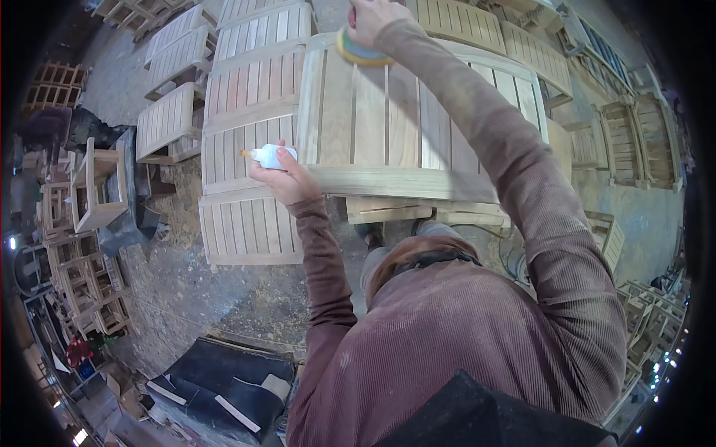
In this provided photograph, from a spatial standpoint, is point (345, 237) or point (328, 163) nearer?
point (328, 163)

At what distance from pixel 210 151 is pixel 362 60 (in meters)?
0.785

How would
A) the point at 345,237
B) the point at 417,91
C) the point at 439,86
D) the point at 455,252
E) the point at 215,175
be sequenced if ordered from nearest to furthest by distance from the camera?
1. the point at 439,86
2. the point at 417,91
3. the point at 455,252
4. the point at 215,175
5. the point at 345,237

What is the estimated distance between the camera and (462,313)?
17.2 centimetres

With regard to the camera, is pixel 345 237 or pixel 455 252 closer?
pixel 455 252

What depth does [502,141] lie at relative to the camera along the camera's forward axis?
18.1cm

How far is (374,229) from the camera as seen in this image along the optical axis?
1.191 meters

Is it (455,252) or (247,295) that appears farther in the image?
(247,295)

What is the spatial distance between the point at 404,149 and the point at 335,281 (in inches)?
9.09

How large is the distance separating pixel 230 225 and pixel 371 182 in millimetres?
720

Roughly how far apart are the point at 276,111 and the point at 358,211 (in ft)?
1.626

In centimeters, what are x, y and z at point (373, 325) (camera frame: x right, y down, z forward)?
(2.3, 10.3, 22.2)

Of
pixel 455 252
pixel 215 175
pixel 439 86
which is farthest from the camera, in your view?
pixel 215 175

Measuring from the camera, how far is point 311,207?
1.062 feet

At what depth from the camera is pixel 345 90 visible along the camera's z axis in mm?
321

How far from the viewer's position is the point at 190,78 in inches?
40.76

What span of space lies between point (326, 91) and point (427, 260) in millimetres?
325

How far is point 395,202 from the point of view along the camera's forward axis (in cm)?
80.0

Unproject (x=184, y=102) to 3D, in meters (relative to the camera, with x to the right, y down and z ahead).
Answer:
(-0.809, -0.603, 0.778)

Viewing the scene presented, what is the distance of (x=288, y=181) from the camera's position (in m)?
0.301

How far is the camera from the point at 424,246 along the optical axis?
1.332ft

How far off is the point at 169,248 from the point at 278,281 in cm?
94.8

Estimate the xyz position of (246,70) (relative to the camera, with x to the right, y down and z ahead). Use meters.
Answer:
(-0.454, -0.672, 0.750)
